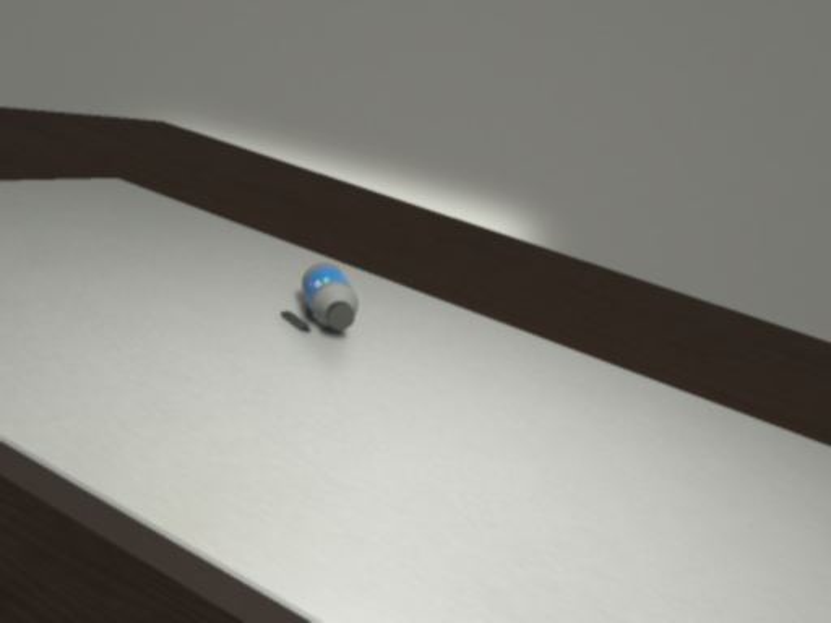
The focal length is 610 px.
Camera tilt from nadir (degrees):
71
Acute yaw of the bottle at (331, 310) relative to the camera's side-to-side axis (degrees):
71
